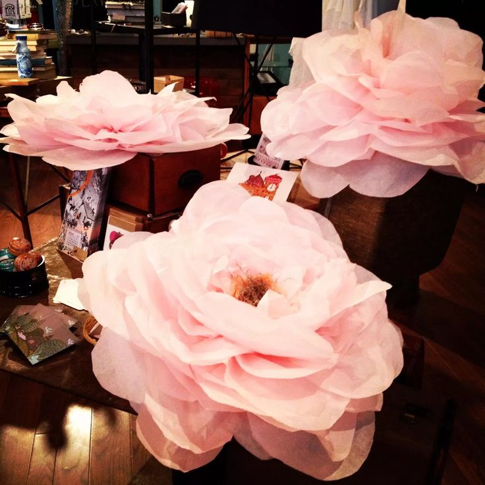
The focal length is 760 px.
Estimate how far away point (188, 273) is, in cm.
102.5
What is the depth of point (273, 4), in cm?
143.9
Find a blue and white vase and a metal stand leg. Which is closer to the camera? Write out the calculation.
Blue and white vase: pixel (23, 57), depth ≈ 286.9 cm
Metal stand leg: pixel (20, 198), depth ≈ 211.1 cm
Compare the depths: 211.1 < 286.9
Closer to the camera: metal stand leg
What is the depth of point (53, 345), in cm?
128.0
